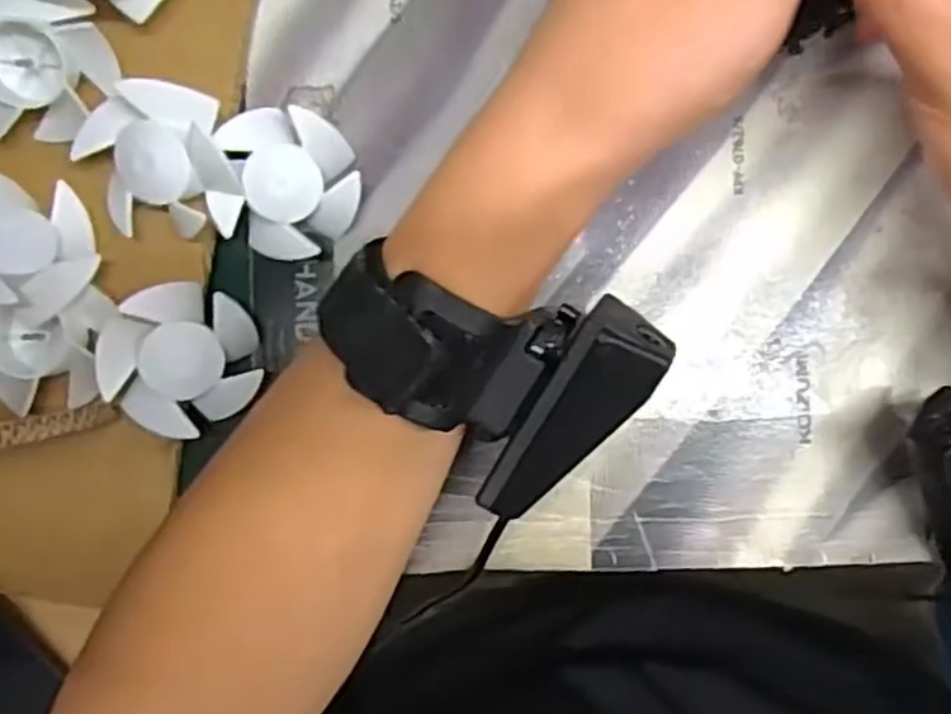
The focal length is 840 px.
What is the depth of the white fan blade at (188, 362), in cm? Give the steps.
Opposite edges: (94, 370), (263, 370)
True size ≈ 5.2 cm
Size in the image = 263 - 94 = 169 px
Depth = focal length * true size / size in the image = 840 * 5.2 / 169 = 25.8 cm
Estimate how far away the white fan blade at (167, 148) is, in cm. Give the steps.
Opposite edges: (70, 157), (228, 157)
True size ≈ 4.8 cm
Size in the image = 228 - 70 = 158 px
Depth = focal length * true size / size in the image = 840 * 4.8 / 158 = 25.5 cm
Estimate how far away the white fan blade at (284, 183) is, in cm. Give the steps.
Opposite edges: (289, 105), (288, 261)
True size ≈ 5.0 cm
Size in the image = sqrt((289 - 288)^2 + (261 - 105)^2) = 156 px
Depth = focal length * true size / size in the image = 840 * 5.0 / 156 = 26.9 cm
